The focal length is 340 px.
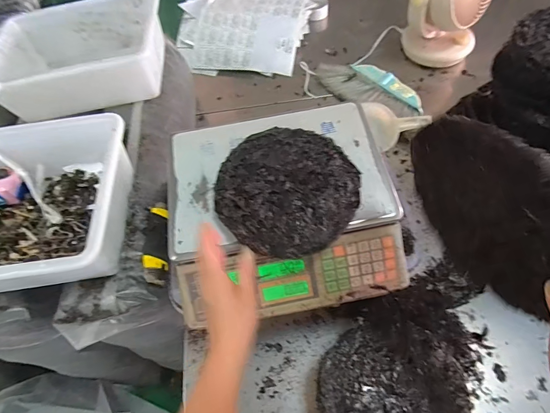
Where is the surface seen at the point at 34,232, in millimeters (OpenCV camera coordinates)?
(-388, 43, 566)

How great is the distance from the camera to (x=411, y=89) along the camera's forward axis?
932 millimetres

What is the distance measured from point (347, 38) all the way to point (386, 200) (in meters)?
0.895

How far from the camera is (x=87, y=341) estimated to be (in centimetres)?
47.1

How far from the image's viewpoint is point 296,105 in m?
0.990

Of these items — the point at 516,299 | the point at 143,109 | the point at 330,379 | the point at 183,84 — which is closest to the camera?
the point at 516,299

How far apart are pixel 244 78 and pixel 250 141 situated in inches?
25.08

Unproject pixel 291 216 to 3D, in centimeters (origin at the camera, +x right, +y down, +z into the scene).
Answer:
(2.3, 1.4, 44.5)

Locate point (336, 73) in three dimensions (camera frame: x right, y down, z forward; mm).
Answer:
(181, -386, 992)

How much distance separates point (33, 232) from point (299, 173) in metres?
0.446

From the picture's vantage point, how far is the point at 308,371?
1.972 ft

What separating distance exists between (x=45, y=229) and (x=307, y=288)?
0.432 m

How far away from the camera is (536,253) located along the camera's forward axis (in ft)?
0.832

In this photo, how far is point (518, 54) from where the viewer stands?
1.873 ft

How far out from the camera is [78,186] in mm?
647

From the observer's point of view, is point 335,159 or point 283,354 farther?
point 283,354

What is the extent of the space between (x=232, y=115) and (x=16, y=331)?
2.328ft

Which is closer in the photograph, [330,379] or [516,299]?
[516,299]

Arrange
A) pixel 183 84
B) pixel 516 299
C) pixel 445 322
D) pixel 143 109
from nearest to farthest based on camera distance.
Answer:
pixel 516 299
pixel 445 322
pixel 143 109
pixel 183 84

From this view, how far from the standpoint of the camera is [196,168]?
53.6 cm

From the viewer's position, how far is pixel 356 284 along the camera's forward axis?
484 mm

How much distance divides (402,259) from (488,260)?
0.174 metres
